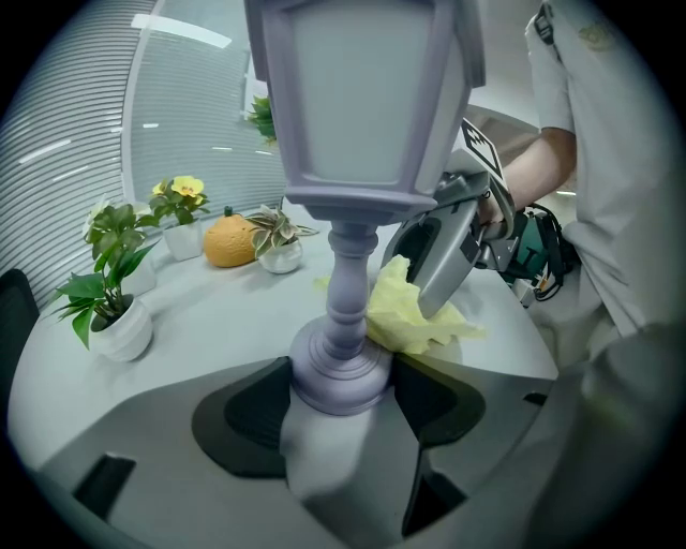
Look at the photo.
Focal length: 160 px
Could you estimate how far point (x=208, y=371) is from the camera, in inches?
It's 3.5 in away.

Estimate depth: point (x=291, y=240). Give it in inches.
Estimated at 7.7 in.

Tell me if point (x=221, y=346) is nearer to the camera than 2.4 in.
No

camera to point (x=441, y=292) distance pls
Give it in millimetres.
About 99 mm from the camera.

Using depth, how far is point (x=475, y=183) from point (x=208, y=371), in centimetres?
Roughly 25.1 cm in a straight line.

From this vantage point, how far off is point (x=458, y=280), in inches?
4.0 in, roughly.

